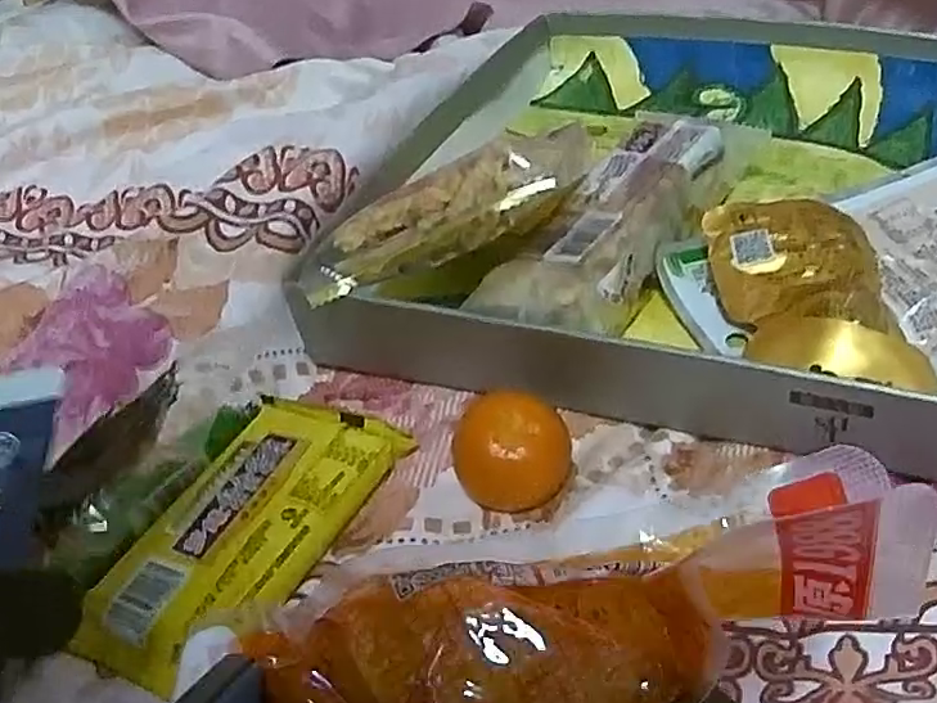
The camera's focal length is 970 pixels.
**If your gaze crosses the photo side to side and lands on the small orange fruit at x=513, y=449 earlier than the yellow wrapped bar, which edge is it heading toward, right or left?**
left

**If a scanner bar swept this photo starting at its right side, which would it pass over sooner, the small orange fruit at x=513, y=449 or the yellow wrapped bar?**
the small orange fruit

